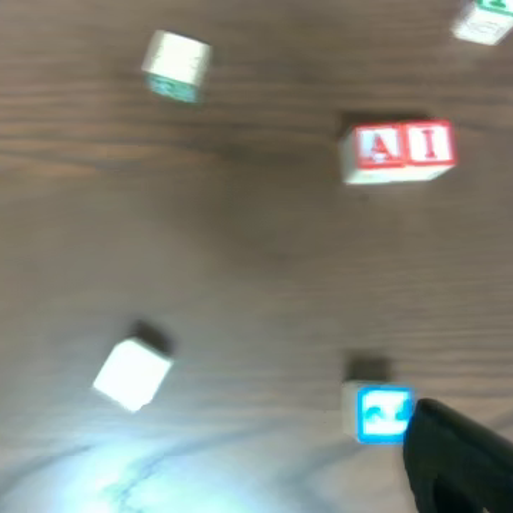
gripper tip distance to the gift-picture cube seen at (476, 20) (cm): 34.6
